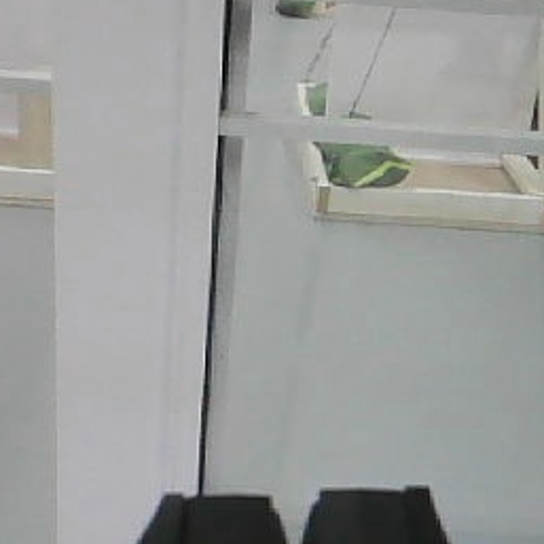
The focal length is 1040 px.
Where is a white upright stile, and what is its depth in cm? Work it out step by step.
Position in the image: (136, 261)
Edge pixels: (56, 232), (210, 232)
Apparent span = 210 − 56 = 154 px
Physical span ≈ 7.6 cm
Depth = focal length × physical span / apparent span = 1040 × 7.6 / 154 = 51.3 cm
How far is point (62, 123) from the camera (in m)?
0.494
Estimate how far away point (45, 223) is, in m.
0.530
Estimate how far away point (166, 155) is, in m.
0.504
